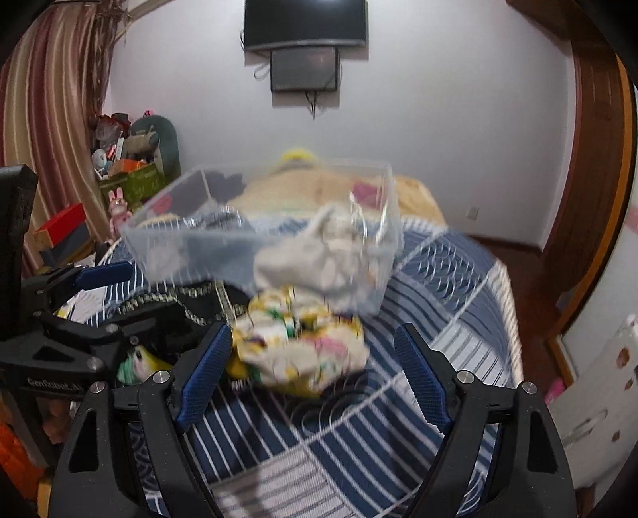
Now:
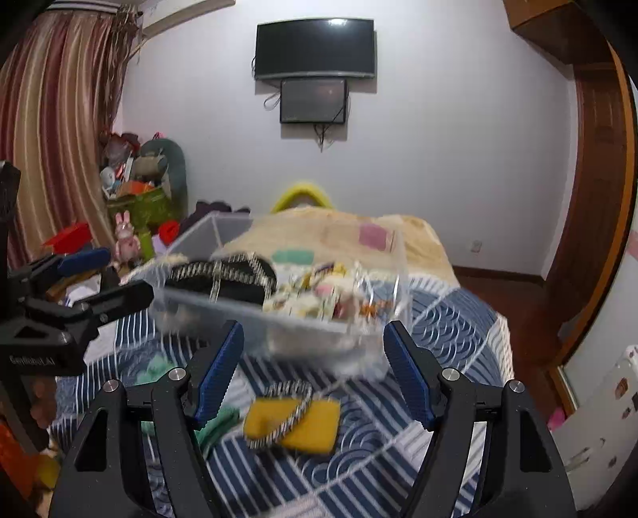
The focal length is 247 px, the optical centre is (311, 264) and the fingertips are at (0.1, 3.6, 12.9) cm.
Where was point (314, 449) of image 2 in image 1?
[304, 394]
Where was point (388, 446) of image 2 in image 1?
[386, 387]
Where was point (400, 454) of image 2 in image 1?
[400, 397]
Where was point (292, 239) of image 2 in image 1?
[286, 200]
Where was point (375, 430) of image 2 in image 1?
[371, 370]
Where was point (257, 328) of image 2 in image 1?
[244, 260]
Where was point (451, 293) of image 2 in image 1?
[445, 233]
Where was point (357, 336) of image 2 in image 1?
[349, 275]
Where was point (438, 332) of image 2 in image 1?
[434, 267]
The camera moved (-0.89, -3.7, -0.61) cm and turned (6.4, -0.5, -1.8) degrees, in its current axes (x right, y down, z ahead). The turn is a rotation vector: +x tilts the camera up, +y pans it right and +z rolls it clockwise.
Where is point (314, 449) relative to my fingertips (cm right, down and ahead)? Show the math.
Same point in image 1: (304, 394)
Lens distortion: too large to triangulate
Depth by eye ≈ 13.1 cm
Right of the camera ≈ 0.2 cm
Down from the camera ≈ 12.4 cm
From the fingertips = (right, down, depth) - fingertips = (0.2, 12.4, 13.1) - (0.1, 3.6, 12.9) = (0.1, 8.8, 0.2) cm
Would closing now pinch that exact spot? no
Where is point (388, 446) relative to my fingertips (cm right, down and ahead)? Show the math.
Same point in image 1: (386, 387)
Lens distortion: too large to triangulate
Depth by eye ≈ 14.7 cm
Right of the camera ≈ 6.0 cm
Down from the camera ≈ 14.2 cm
From the fingertips = (right, down, depth) - fingertips = (6.0, 14.2, 14.7) - (0.1, 3.6, 12.9) = (5.9, 10.6, 1.8) cm
Would closing now pinch that exact spot? no
